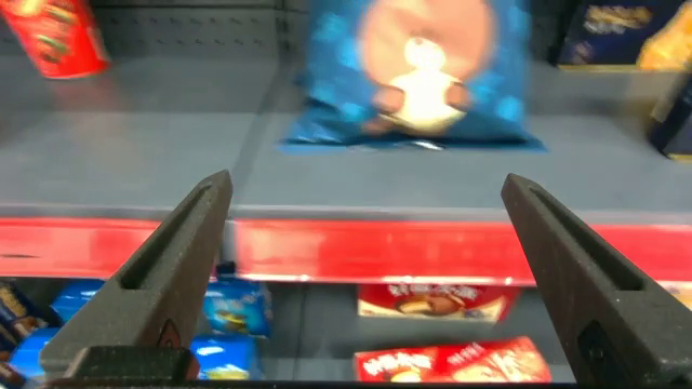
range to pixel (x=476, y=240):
8.8 in
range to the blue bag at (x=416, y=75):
9.4 in
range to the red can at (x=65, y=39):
14.0 in
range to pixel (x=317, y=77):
10.2 in
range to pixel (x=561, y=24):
16.0 in
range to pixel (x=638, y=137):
11.8 in
